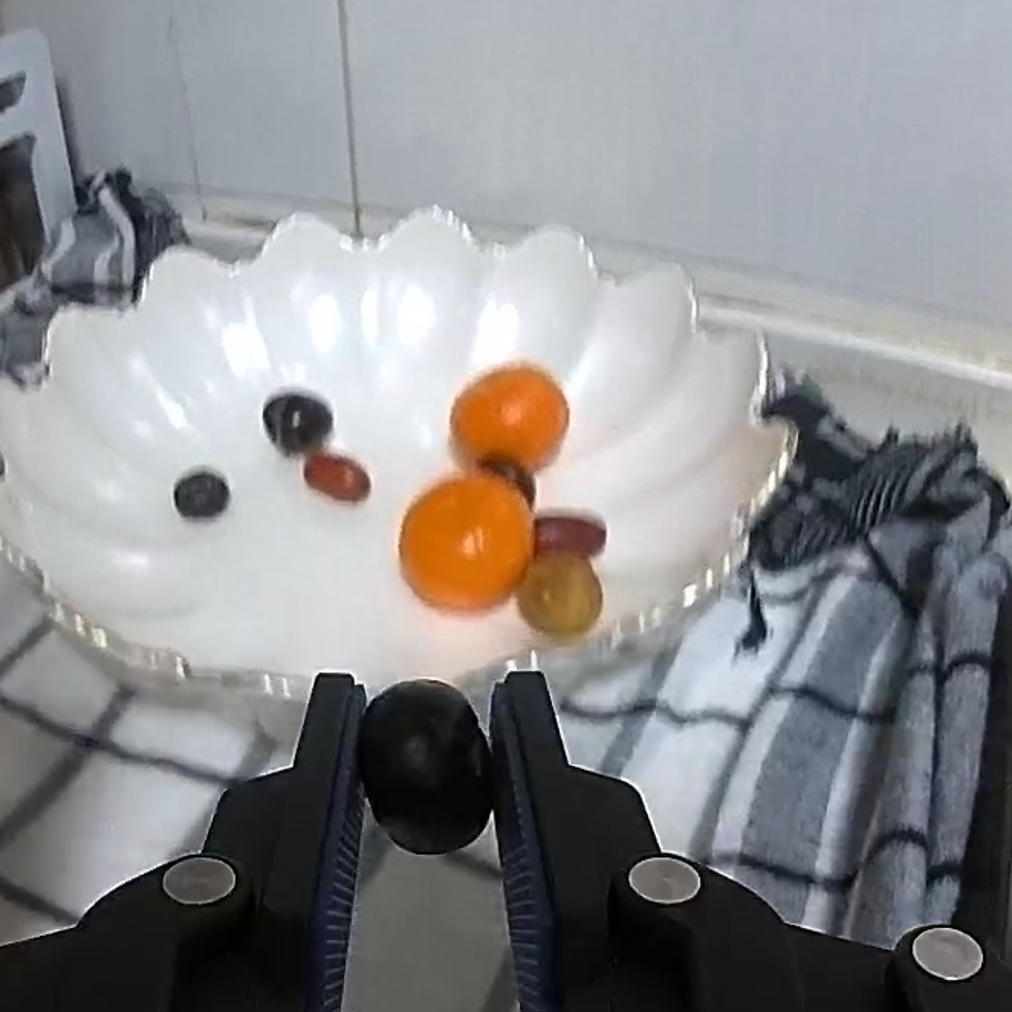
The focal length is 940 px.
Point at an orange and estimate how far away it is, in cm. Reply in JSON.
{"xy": [459, 543], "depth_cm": 29.9}
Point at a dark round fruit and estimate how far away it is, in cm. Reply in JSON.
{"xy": [425, 749], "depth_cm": 11.0}
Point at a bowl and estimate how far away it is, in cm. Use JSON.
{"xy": [280, 592], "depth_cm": 32.8}
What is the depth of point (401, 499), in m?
0.366
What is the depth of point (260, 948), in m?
0.071
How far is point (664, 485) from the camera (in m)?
0.346
